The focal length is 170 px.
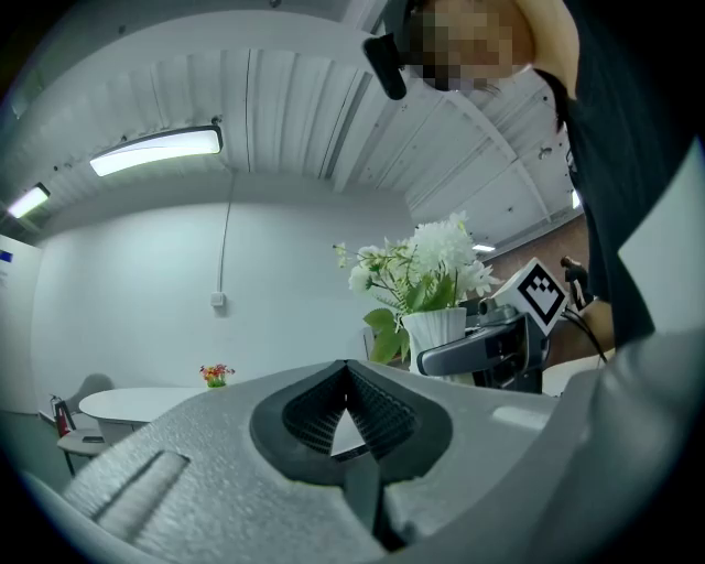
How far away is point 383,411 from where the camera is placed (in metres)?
0.066

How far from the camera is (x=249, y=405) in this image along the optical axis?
0.054m

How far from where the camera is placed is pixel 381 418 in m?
0.066

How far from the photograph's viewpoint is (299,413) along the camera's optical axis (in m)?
0.060

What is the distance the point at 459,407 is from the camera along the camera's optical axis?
5.3 cm

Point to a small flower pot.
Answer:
(217, 375)

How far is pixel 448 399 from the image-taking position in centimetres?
6.0

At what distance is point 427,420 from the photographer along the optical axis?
0.048m

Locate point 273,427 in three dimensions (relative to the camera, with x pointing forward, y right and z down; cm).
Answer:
(4.4, -2.9, 5.3)

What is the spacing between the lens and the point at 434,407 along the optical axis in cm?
5.6
